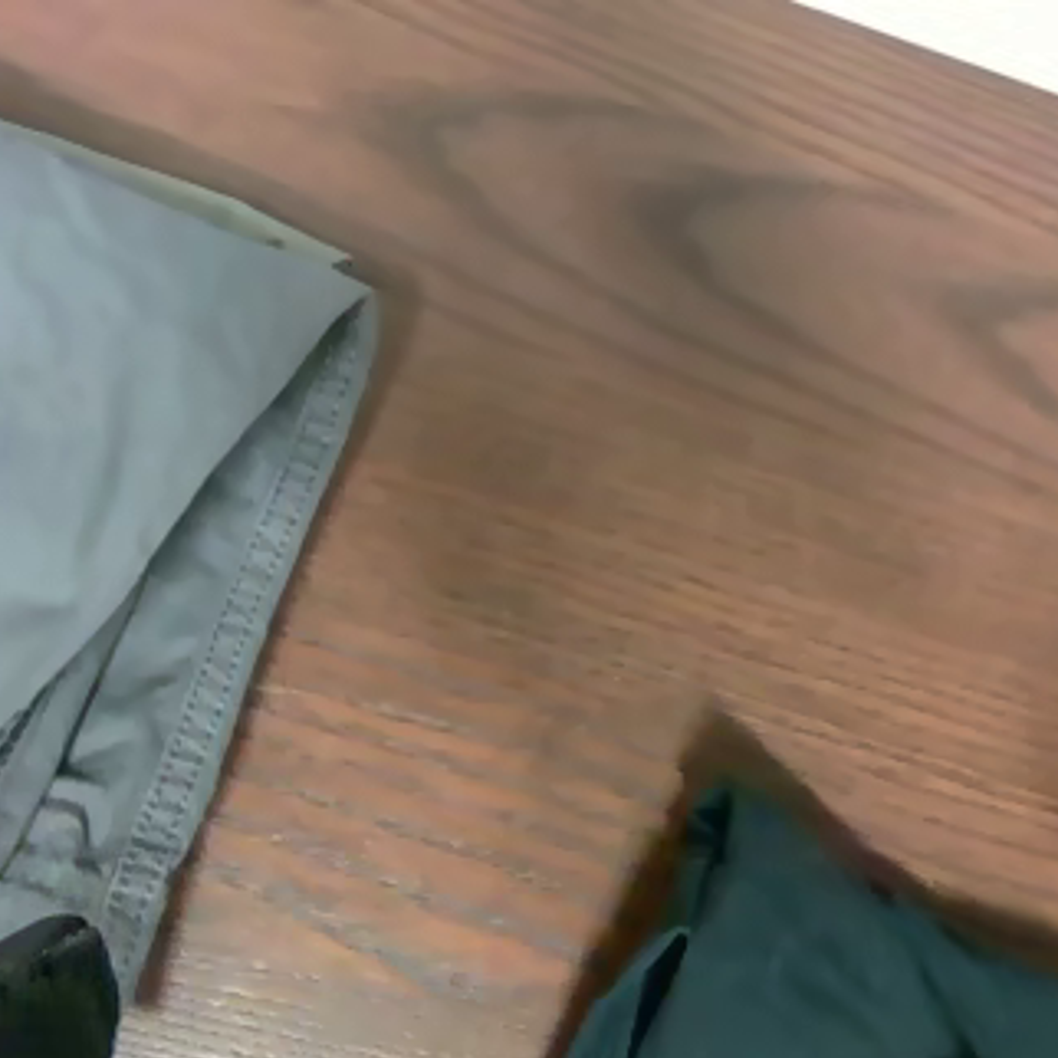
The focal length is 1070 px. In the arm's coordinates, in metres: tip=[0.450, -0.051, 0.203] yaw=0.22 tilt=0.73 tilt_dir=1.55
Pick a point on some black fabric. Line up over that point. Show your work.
Black fabric: pixel (816, 1046)
Going straight down, the gripper lands at: (449, 894)
Gap right in the picture ~ 0.104 m
Gap up in the picture ~ -0.041 m
Picture right, in the arm's axes = (cos(yaw), sin(yaw)) = (cos(0.22), sin(0.22)) = (0.976, 0.218)
Picture up, in the arm's axes = (-sin(yaw), cos(yaw)) = (-0.218, 0.976)
Move = gap right * picture right + gap up * picture up = 0.104 * (0.976, 0.218) + (-0.041) * (-0.218, 0.976) = (0.110, -0.017) m
New position = tip + move = (0.450, -0.051) + (0.110, -0.017) = (0.560, -0.068) m
Distance to move = sqrt(0.110**2 + (-0.017)**2) = 0.111 m
Already lined up (within 0.02 m)? 0.111 >= 0.02, so no
